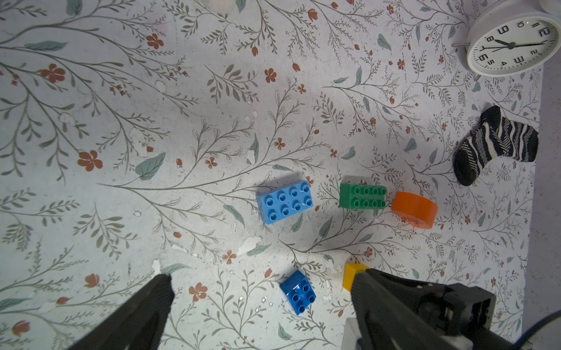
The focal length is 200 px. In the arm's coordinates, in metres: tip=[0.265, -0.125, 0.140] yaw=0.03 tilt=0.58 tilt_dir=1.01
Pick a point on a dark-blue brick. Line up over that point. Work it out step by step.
Dark-blue brick: pixel (297, 292)
Going straight down, the gripper lands at: (226, 220)
Offset right in the image ~ 0.081 m
Offset up in the image ~ -0.082 m
Image right, in the arm's axes = (cos(yaw), sin(yaw)) = (cos(0.03), sin(0.03)) = (1.000, 0.030)
Image up, in the arm's axes = (-sin(yaw), cos(yaw)) = (-0.030, 1.000)
Move = offset right * image right + offset up * image up = 0.081 * (1.000, 0.030) + (-0.082) * (-0.030, 1.000) = (0.083, -0.080) m
Target = tip + move = (0.265, -0.125) + (0.083, -0.080) = (0.348, -0.205) m
Length of the move = sqrt(0.083**2 + (-0.080)**2) = 0.115 m
Already lined up (within 0.02 m)? 0.115 >= 0.02, so no
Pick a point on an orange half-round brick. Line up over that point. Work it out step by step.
Orange half-round brick: pixel (414, 208)
Going straight down, the gripper lands at: (226, 220)
Offset right in the image ~ 0.274 m
Offset up in the image ~ 0.000 m
Image right, in the arm's axes = (cos(yaw), sin(yaw)) = (cos(0.03), sin(0.03)) = (1.000, 0.030)
Image up, in the arm's axes = (-sin(yaw), cos(yaw)) = (-0.030, 1.000)
Move = offset right * image right + offset up * image up = 0.274 * (1.000, 0.030) + 0.000 * (-0.030, 1.000) = (0.274, 0.008) m
Target = tip + move = (0.265, -0.125) + (0.274, 0.008) = (0.539, -0.117) m
Length of the move = sqrt(0.274**2 + 0.008**2) = 0.274 m
Already lined up (within 0.02 m)? 0.274 >= 0.02, so no
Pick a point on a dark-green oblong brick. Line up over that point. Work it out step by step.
Dark-green oblong brick: pixel (362, 197)
Going straight down, the gripper lands at: (226, 220)
Offset right in the image ~ 0.181 m
Offset up in the image ~ 0.020 m
Image right, in the arm's axes = (cos(yaw), sin(yaw)) = (cos(0.03), sin(0.03)) = (1.000, 0.030)
Image up, in the arm's axes = (-sin(yaw), cos(yaw)) = (-0.030, 1.000)
Move = offset right * image right + offset up * image up = 0.181 * (1.000, 0.030) + 0.020 * (-0.030, 1.000) = (0.180, 0.025) m
Target = tip + move = (0.265, -0.125) + (0.180, 0.025) = (0.445, -0.100) m
Length of the move = sqrt(0.180**2 + 0.025**2) = 0.182 m
Already lined up (within 0.02 m)? 0.182 >= 0.02, so no
